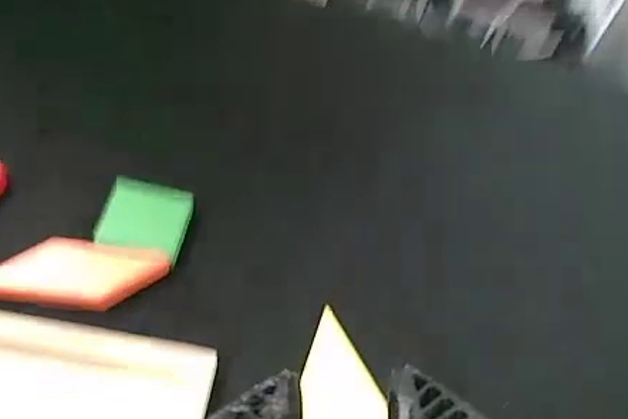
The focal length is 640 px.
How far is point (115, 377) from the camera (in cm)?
25.4
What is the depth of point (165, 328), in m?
0.269
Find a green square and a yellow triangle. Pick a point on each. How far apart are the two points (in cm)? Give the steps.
Green square: pixel (145, 216), depth ≈ 29.2 cm
Yellow triangle: pixel (344, 405), depth ≈ 26.3 cm
Offset across the image ≈ 12.0 cm
Depth offset = 29.2 - 26.3 = 2.9 cm
Total distance = sqrt(offset across the image^2 + depth offset^2) = sqrt(12.0^2 + 2.9^2) = 12.3 cm
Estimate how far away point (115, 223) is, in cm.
28.8
